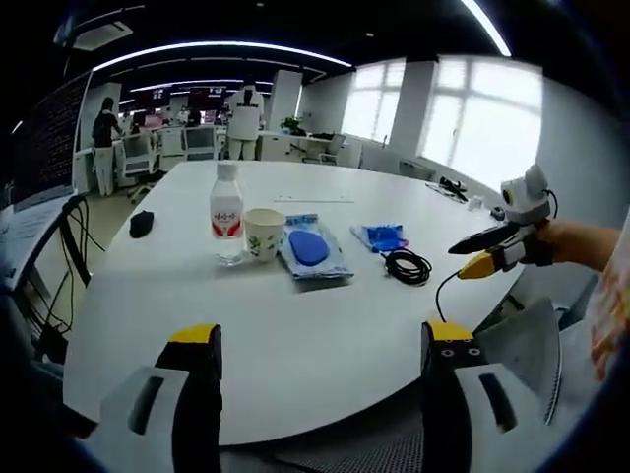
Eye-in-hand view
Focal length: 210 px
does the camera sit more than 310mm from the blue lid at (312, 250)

yep

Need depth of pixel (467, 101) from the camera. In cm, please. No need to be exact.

182cm

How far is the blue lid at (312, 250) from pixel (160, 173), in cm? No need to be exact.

304cm

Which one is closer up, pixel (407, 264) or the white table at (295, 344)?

the white table at (295, 344)

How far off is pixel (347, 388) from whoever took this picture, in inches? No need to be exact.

8in

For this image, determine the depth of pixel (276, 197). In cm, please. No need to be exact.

65cm

